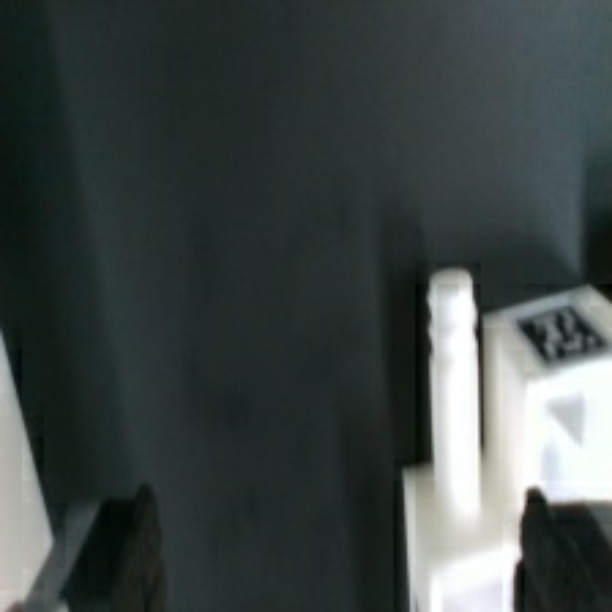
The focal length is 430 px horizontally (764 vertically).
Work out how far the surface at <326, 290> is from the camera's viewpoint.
5.8 inches
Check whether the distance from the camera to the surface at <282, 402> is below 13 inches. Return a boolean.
True
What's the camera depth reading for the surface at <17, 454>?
5.8 inches
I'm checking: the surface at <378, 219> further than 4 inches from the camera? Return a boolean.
True
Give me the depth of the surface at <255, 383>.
5.9 inches
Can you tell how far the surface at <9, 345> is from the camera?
5.6 inches
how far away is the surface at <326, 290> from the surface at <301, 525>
2.0 inches
